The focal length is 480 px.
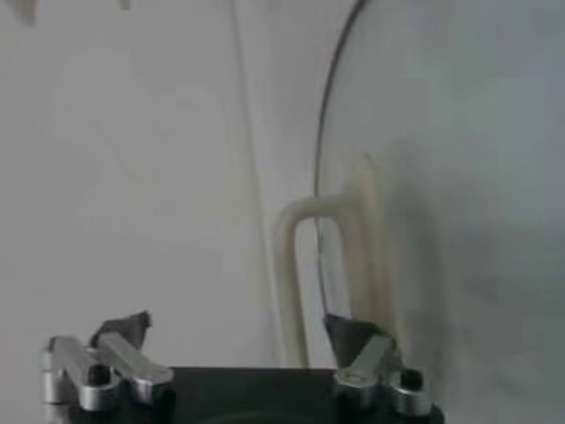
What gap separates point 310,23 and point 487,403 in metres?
0.243

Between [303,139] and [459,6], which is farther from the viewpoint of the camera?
[303,139]

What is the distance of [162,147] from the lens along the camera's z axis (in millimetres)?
586

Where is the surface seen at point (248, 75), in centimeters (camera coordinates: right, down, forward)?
(-4.3, -16.5, 57.7)

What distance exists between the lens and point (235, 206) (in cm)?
59.8

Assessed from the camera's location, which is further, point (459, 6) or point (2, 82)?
point (2, 82)

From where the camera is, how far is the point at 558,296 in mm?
185

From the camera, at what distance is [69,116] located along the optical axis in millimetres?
562

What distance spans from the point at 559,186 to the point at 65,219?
0.516 m

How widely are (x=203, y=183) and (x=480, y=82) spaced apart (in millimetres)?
425

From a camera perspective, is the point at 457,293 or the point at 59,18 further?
the point at 59,18

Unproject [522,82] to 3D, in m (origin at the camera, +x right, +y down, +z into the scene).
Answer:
(0.089, -0.048, 0.189)

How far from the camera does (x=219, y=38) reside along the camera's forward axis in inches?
24.36

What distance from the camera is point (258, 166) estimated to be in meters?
0.583

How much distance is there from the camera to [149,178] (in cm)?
57.8

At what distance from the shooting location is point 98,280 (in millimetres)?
551

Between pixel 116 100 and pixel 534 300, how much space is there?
52.0 centimetres
